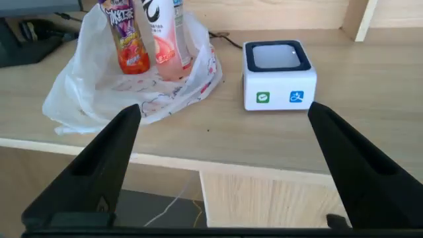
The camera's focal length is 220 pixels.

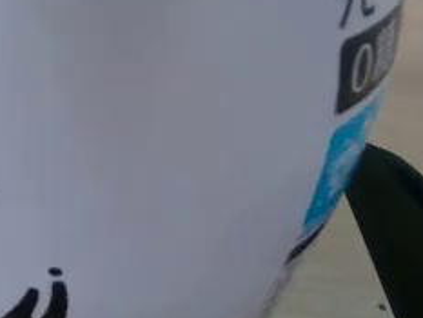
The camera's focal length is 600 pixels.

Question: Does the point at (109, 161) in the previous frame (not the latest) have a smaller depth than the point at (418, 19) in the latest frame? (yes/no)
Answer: yes

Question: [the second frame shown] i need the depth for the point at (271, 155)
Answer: 0.059 m

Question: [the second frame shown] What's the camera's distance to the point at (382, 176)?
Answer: 0.117 m

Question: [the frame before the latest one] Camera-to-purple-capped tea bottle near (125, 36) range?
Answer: 0.416 m

